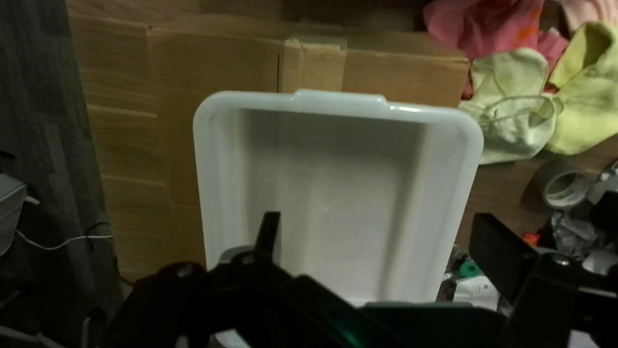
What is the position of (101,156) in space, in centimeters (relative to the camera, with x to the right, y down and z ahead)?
(-45.8, -4.2, 77.7)

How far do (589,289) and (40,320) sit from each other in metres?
2.958

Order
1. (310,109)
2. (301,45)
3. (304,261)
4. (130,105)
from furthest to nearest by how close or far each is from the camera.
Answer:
(130,105), (304,261), (301,45), (310,109)

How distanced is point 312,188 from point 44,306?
2.542 m

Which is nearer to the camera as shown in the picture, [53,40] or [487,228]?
[487,228]

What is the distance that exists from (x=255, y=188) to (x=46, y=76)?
153.4 cm

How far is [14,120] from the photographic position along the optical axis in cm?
161.5

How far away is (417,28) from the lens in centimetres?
60.1

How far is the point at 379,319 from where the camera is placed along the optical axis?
0.277 feet

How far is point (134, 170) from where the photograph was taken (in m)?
0.787

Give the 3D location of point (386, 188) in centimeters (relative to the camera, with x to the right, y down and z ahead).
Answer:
(9.6, 1.6, 45.1)

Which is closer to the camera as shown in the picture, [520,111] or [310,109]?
[310,109]

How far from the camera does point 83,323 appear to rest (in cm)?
224.5

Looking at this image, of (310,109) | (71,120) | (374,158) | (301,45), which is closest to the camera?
(310,109)

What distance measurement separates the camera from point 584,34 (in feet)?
1.845

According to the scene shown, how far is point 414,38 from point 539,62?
0.218 metres

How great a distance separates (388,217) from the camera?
0.472 meters

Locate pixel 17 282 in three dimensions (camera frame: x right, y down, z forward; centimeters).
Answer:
(-177.2, 64.6, 214.1)

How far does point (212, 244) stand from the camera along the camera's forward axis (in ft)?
1.329

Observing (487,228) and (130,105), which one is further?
(130,105)

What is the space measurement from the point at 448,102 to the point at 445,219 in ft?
0.440

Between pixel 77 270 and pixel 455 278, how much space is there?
209.6cm

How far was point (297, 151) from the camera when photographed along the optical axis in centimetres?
43.7
